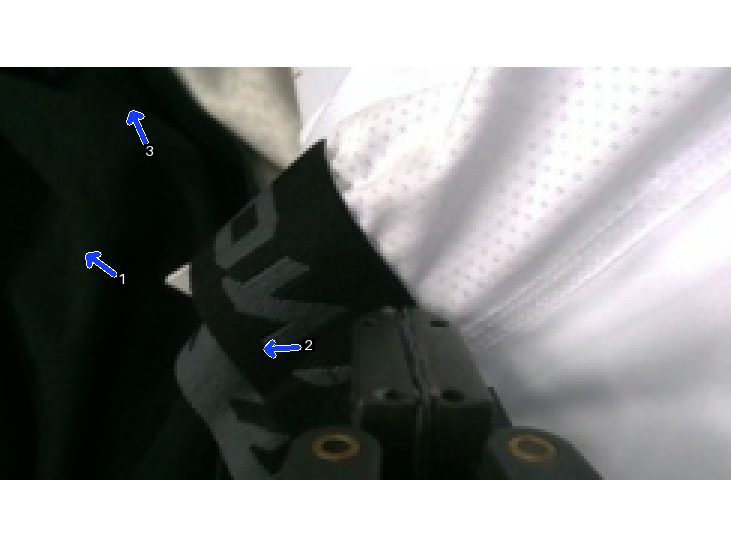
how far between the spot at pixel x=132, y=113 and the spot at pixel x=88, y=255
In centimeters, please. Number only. 7.7
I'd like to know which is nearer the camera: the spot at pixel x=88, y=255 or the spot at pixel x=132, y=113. spot at pixel x=88, y=255
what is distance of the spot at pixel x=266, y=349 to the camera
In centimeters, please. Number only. 12.6
